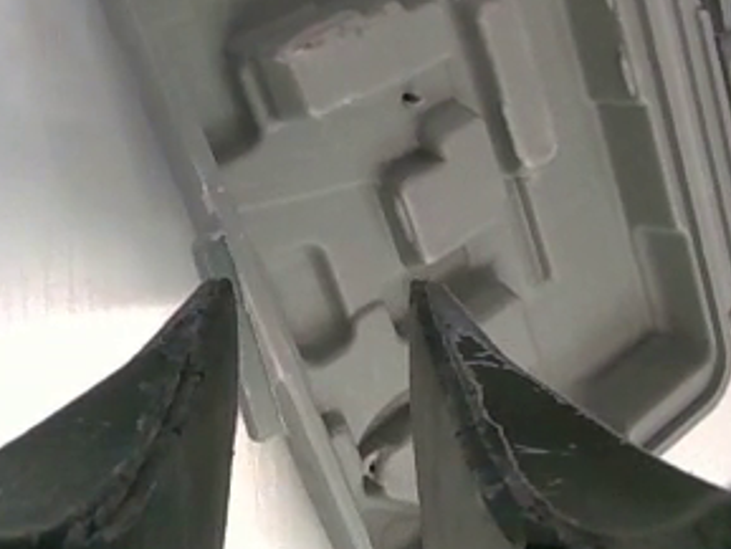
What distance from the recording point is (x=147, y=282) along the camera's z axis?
19.8 cm

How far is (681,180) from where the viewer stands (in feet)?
0.820

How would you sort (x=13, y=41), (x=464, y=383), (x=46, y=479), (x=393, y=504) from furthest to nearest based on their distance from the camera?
(x=393, y=504) > (x=13, y=41) > (x=464, y=383) > (x=46, y=479)

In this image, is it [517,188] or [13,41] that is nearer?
[13,41]

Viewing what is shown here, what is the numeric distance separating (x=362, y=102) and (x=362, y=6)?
20 millimetres

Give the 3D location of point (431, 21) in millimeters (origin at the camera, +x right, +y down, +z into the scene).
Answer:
(14, -54, 205)

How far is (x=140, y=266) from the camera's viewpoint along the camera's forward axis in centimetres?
19.6

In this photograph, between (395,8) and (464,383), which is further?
(395,8)

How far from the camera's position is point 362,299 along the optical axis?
218 mm

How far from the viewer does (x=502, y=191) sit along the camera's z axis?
0.222 metres

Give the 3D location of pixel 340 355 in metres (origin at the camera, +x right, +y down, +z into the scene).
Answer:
(-0.006, 0.017, 0.215)

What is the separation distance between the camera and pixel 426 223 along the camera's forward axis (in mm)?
212

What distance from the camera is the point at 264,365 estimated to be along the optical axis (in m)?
0.191

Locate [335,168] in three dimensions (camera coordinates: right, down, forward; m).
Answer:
(-0.006, -0.022, 0.205)

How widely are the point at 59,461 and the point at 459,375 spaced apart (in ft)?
0.141

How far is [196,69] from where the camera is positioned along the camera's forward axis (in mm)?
189

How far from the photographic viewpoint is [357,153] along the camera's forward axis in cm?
20.7

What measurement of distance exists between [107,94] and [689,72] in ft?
0.471

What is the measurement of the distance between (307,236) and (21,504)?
0.137 m

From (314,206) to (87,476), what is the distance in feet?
0.422

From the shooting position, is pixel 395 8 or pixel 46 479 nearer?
pixel 46 479

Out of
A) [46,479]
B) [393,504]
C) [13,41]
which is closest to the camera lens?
[46,479]

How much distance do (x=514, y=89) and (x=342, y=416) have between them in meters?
0.082
